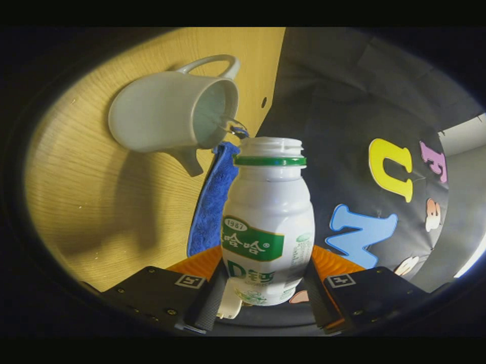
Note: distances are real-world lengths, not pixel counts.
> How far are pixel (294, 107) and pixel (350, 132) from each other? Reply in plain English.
Somewhere around 27.6 cm.
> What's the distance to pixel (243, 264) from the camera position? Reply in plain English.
8.4 cm from the camera.
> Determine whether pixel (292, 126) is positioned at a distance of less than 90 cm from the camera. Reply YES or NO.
YES
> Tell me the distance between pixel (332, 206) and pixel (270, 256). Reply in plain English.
Just about 48.9 cm.
